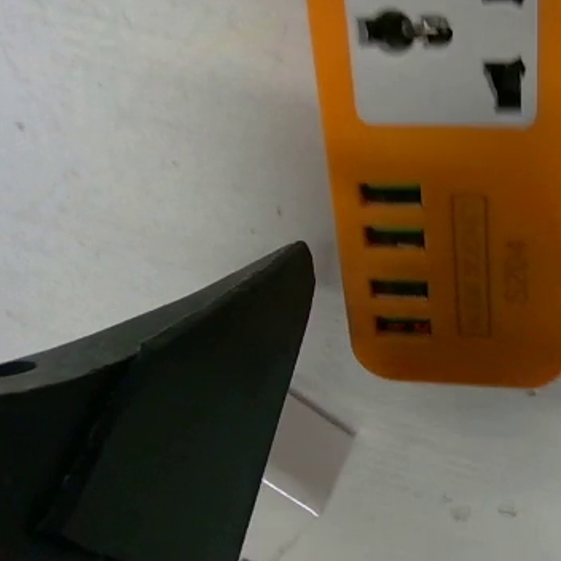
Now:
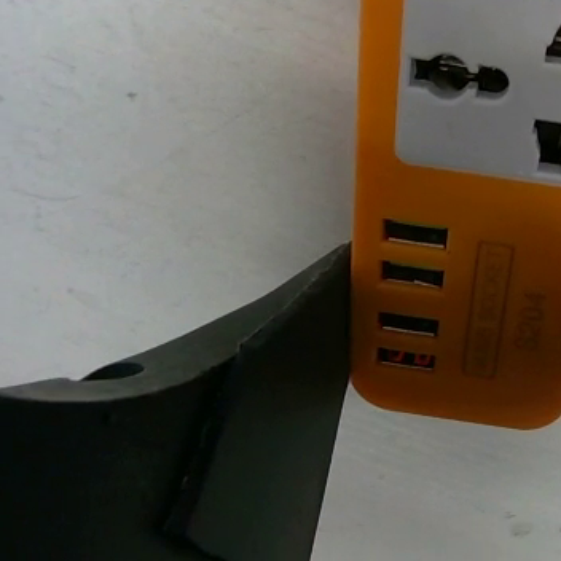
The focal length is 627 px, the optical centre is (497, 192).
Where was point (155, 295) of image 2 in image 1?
[79, 309]
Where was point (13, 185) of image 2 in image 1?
out of view
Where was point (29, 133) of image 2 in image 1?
out of view
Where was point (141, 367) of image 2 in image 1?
on the gripper
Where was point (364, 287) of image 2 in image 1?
moved
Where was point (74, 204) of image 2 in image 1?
out of view
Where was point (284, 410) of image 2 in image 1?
on the gripper
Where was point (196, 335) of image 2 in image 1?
on the gripper
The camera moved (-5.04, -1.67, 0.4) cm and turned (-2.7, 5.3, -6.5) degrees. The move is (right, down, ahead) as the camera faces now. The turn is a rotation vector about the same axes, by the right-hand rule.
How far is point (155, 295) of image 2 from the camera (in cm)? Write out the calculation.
In image 1: (79, 309)
Lens distortion: too large to triangulate
Estimated depth ≈ 16.9 cm
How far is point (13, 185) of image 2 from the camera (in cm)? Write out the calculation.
In image 1: out of view, so can't triangulate
Estimated depth ≈ 15.7 cm
